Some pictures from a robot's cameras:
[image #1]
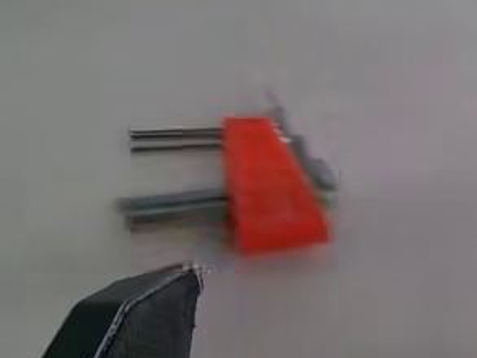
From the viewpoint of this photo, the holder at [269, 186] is 0.202 m away.
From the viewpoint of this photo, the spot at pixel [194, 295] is 0.101 m away.
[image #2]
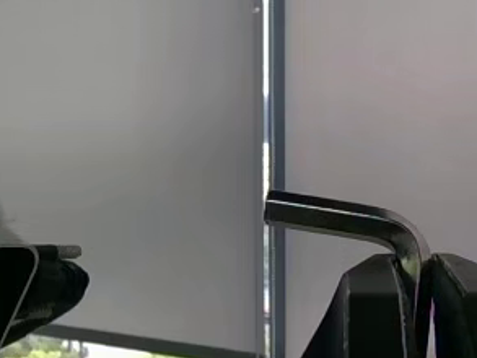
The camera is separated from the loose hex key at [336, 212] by 0.106 m.
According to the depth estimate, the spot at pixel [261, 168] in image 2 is 0.775 m from the camera.
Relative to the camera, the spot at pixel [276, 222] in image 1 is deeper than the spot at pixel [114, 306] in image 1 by 0.119 m.
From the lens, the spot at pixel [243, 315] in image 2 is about 0.788 m away.
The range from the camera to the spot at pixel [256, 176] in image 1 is 0.204 m.
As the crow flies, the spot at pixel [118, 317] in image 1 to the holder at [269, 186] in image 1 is 0.130 m.
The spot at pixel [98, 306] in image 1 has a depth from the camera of 0.078 m.
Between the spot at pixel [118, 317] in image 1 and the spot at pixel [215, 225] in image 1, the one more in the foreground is the spot at pixel [118, 317] in image 1.
